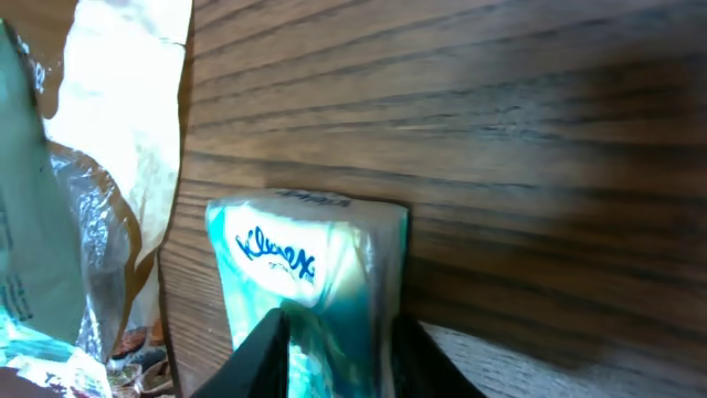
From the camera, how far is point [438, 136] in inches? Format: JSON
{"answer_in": 3.4}
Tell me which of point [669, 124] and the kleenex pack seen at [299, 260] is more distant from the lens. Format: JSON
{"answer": "kleenex pack seen at [299, 260]"}
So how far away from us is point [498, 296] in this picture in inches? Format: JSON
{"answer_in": 3.5}
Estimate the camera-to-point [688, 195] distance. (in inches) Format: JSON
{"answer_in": 2.6}
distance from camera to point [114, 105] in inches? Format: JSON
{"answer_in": 4.9}
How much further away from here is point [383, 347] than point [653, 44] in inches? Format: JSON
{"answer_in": 1.1}
